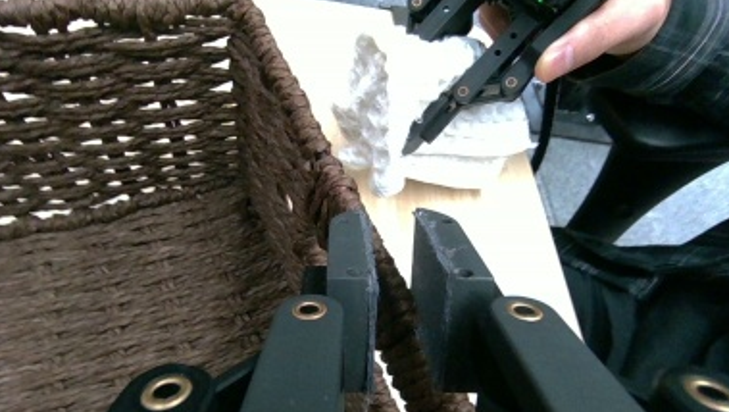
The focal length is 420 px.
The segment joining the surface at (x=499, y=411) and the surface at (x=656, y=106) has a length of 31.6 cm.
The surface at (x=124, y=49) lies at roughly 16.5 cm from the camera.
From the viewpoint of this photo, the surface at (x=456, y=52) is 21.4 cm away.
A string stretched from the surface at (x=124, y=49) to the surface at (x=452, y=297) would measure 16.4 cm.
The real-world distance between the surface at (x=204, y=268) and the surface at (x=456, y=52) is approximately 17.1 cm.
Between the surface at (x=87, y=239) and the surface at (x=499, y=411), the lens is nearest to the surface at (x=499, y=411).
